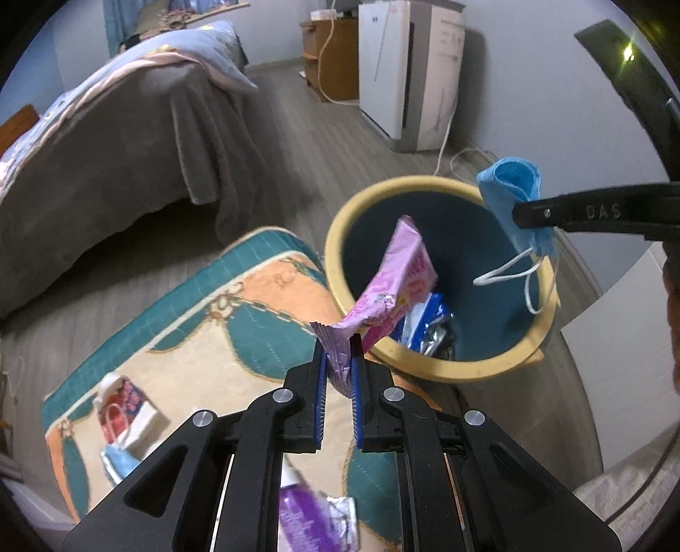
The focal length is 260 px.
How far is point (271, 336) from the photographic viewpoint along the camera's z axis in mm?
234

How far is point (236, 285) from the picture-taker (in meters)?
0.261

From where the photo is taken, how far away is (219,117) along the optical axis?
1.452 feet

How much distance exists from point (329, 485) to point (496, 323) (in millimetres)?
302

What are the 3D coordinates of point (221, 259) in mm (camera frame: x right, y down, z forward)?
(-137, -24, 278)

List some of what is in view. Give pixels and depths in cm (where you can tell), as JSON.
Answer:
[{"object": "bed", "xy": [106, 140]}, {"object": "small printed carton", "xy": [123, 408]}, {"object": "white appliance", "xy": [408, 72], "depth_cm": 58.4}, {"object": "purple wrapper", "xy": [310, 518]}, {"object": "blue mask", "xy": [117, 463]}, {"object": "pink wrapper", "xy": [400, 280]}]

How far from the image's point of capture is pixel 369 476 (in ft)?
0.536

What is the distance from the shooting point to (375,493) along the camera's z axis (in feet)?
0.507

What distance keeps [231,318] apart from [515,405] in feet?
1.670

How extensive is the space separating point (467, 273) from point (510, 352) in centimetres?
22.4

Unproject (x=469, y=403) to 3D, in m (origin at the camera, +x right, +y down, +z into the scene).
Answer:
(0.233, 0.222, 0.394)

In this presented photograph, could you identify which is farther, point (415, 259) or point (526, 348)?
point (526, 348)

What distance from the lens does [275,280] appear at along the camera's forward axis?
26.5cm

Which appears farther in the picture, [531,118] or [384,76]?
[384,76]

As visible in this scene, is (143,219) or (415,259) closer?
(415,259)

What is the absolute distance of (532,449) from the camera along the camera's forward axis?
32.2 cm

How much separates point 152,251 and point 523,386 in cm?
98.4

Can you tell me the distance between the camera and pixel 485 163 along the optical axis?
2.406 feet
